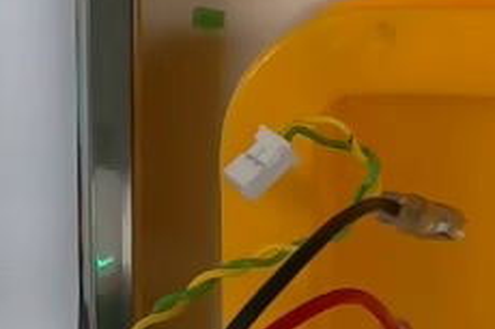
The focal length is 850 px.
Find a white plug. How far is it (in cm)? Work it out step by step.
Location: (267, 160)
Edges: (235, 188), (285, 137)
Size in the image = √((285 - 235)² + (188 - 137)²) = 71 px
Physical size ≈ 1.2 cm
Depth = focal length · physical size / size in the image = 850 · 1.2 / 71 = 14.4 cm
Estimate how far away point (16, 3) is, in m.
0.222
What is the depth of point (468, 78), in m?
0.141
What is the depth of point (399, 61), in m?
0.142
